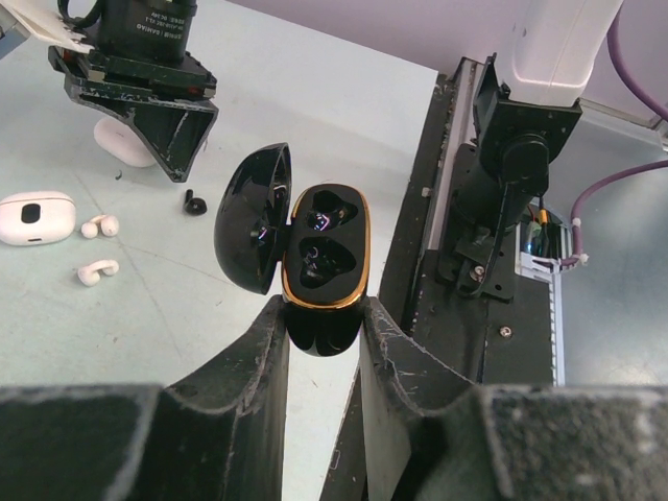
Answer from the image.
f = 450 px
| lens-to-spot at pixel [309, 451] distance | 291 millimeters |
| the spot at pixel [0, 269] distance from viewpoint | 327 millimeters |
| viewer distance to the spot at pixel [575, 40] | 285 millimeters |
